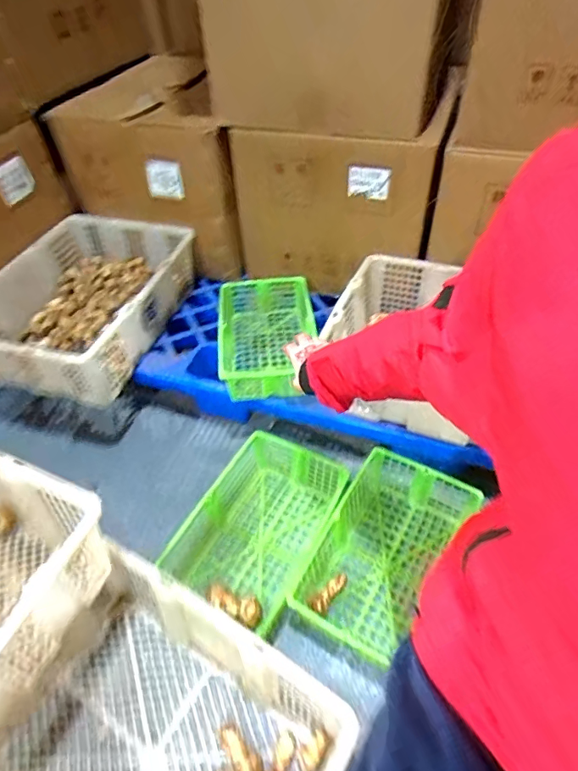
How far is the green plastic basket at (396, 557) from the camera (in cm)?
84.0
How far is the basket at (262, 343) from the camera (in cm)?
103.1
